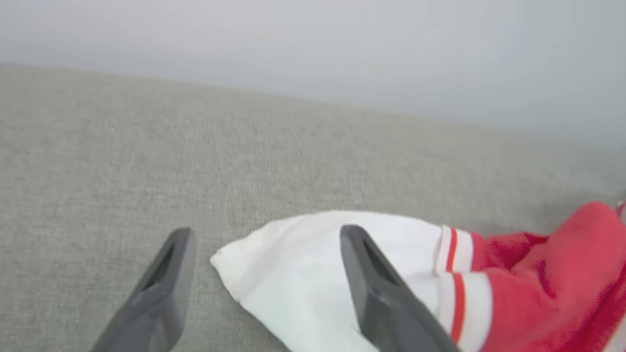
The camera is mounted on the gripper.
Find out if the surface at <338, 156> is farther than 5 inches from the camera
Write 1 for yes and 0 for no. 1
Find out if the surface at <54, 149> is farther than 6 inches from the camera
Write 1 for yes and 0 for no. 1
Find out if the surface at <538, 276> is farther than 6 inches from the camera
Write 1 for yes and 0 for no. 1
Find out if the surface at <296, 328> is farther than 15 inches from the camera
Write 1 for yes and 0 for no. 0
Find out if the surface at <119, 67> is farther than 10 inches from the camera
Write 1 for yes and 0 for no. 1
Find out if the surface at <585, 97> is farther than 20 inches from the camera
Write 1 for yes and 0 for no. 1
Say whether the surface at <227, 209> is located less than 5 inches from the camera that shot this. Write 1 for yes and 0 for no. 0
